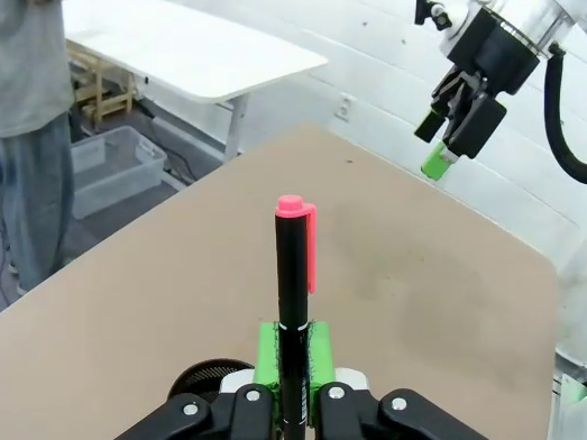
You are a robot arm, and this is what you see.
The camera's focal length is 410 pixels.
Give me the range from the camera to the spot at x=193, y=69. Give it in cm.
Estimated at 90.6 cm.
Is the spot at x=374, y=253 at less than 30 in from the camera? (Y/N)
Y
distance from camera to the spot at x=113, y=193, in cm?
It's roughly 170.4 cm from the lens.
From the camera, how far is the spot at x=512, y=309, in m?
0.541 m or so.
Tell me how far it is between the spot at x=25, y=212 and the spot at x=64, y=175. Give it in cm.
Close to 15.5 cm.
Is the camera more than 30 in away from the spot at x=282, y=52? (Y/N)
Y
